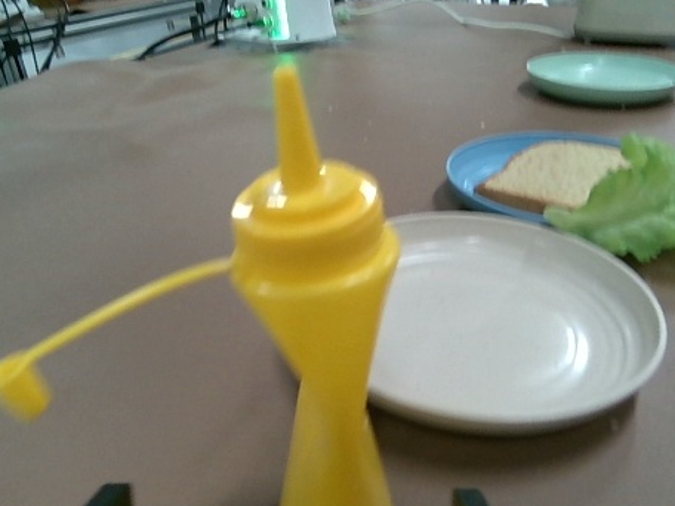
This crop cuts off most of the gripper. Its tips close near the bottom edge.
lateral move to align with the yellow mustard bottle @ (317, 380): 6 mm to the right
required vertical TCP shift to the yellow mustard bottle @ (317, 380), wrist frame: 36 mm up
